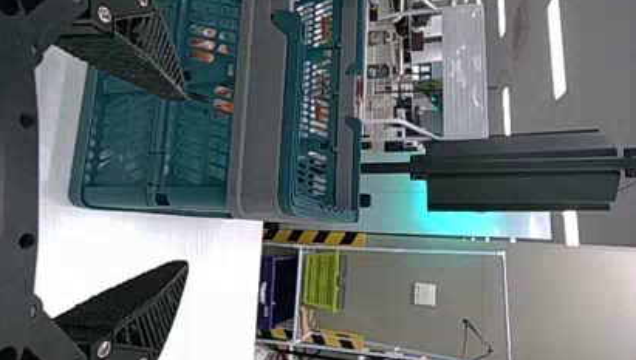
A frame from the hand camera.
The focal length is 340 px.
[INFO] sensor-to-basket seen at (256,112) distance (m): 0.29
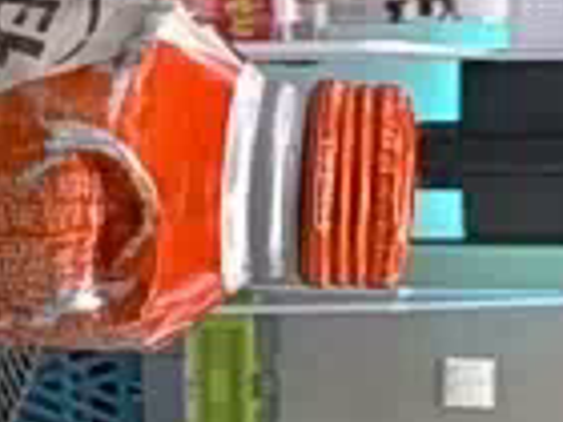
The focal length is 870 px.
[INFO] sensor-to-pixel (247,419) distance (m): 2.03
